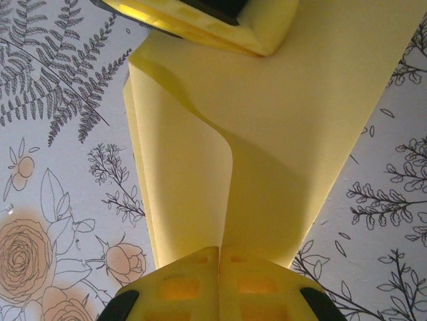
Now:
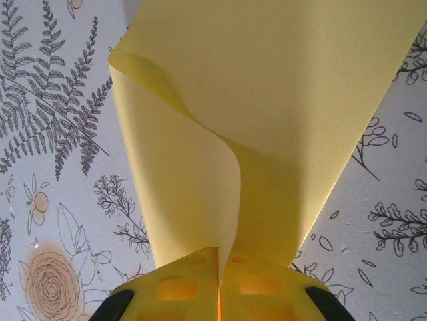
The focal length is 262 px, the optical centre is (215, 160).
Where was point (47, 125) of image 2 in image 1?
[49, 92]
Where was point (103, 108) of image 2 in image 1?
[111, 81]
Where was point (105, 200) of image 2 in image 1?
[98, 168]
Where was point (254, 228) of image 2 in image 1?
[244, 200]
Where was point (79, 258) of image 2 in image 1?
[58, 226]
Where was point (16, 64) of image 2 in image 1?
[26, 33]
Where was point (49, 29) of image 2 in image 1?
[68, 6]
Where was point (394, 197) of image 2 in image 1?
[369, 178]
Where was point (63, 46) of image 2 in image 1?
[80, 22]
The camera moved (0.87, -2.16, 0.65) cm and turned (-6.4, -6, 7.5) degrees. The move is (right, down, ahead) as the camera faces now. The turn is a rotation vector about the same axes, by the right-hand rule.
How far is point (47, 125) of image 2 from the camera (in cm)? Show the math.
Match in image 1: (49, 92)
Lens distortion: small
Without the rotation = (49, 92) rotated by (6.4, 6, -7.5) degrees = (72, 85)
Shift in y = 85 − 125 = -40 px
Pixels from centre = 85 − 160 = -75 px
Depth = (focal length × move down − pixels from centre × move ahead) / shift = (262 × (-2.16) − (-75) × 0.65) / (-40) = (-565.92 − (-48.75)) / (-40) = -517.17 / (-40) = 12.9 cm
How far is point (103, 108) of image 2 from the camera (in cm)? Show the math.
Match in image 1: (111, 81)
Lens distortion: small
Without the rotation = (111, 81) rotated by (6.4, 6, -7.5) degrees = (127, 64)
Shift in y = 64 − 108 = -44 px
Pixels from centre = 64 − 160 = -96 px
Depth = (focal length × move down − pixels from centre × move ahead) / shift = (262 × (-2.16) − (-96) × 0.65) / (-44) = (-565.92 − (-62.4)) / (-44) = -503.52 / (-44) = 11.4 cm
